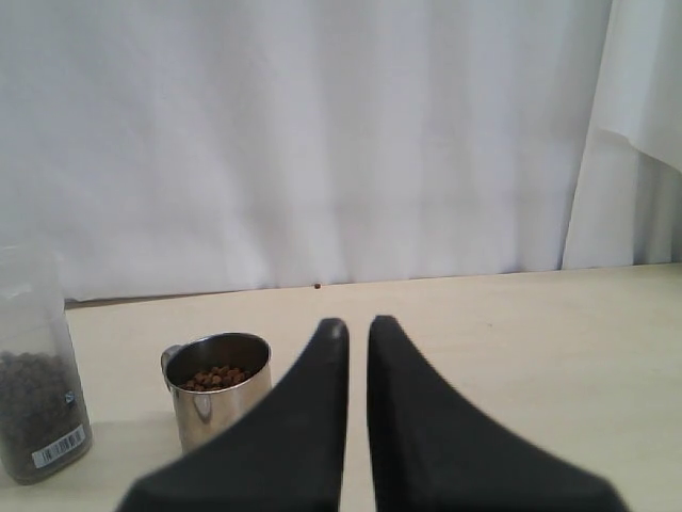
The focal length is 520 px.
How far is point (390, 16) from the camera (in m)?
0.618
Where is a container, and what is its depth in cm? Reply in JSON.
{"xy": [46, 432], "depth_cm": 40.6}
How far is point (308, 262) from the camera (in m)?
0.719
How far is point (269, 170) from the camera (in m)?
0.670
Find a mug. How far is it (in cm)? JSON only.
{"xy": [205, 413], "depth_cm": 38.8}
